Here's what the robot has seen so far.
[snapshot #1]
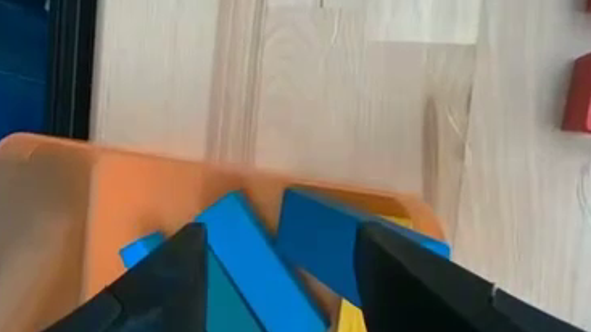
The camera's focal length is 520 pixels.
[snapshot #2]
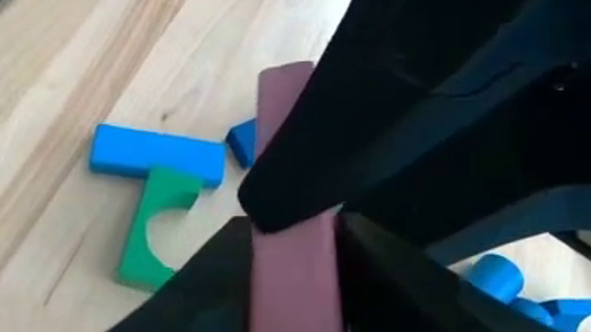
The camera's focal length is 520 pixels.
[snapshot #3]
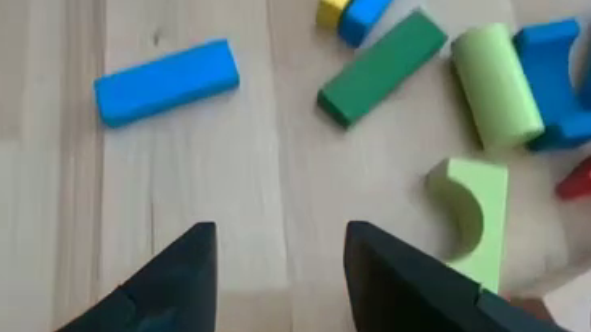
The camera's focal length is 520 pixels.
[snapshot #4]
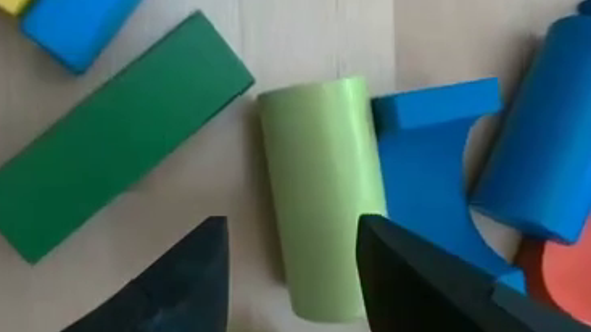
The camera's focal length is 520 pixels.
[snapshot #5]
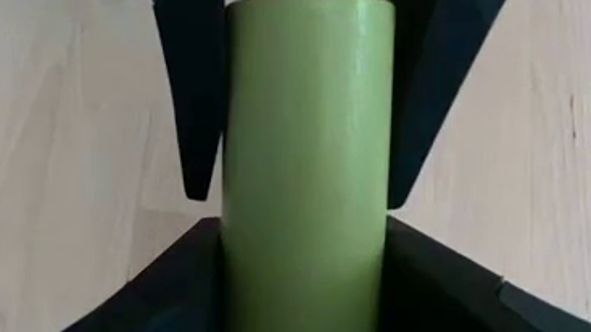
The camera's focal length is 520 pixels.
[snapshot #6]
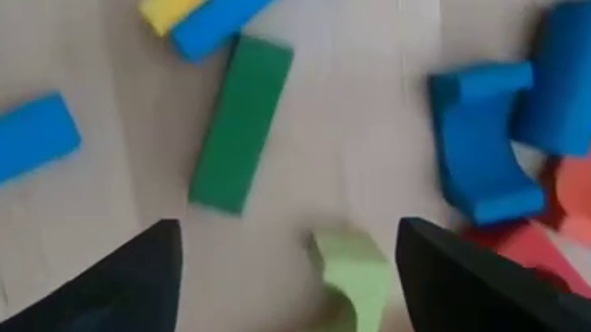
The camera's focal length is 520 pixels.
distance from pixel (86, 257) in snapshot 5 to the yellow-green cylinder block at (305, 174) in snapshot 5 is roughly 19 centimeters
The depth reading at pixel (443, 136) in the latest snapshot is 23 centimeters.
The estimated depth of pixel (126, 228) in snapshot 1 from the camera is 27 centimeters.
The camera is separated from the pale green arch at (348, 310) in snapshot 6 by 23 centimeters.
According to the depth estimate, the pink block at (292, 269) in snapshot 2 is 9 centimeters from the camera.
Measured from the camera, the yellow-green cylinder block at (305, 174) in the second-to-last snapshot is 8 centimeters away.
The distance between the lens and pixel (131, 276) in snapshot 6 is 7 centimeters.
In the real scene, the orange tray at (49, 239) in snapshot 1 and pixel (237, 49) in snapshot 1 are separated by 13 centimeters, point to point.
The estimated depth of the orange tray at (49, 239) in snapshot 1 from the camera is 25 centimeters.
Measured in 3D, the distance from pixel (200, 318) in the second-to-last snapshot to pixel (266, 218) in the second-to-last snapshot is 2 centimeters.
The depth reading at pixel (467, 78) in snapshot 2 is 9 centimeters.
